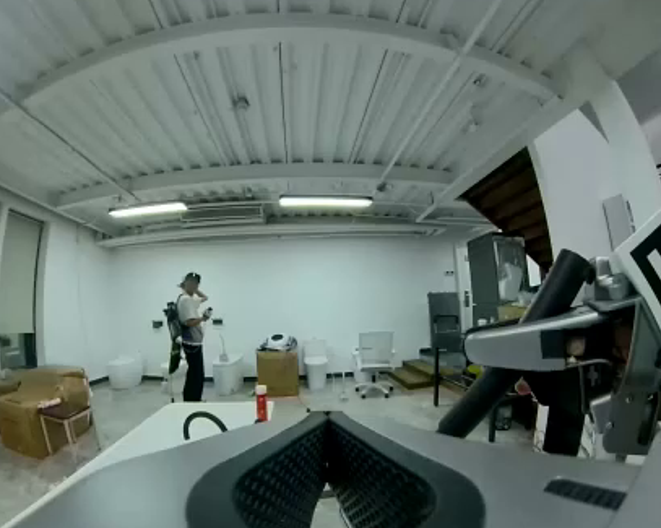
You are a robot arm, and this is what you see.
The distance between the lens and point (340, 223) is 4.22 meters.
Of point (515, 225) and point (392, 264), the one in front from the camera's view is point (515, 225).
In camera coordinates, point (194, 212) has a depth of 3.48 meters.
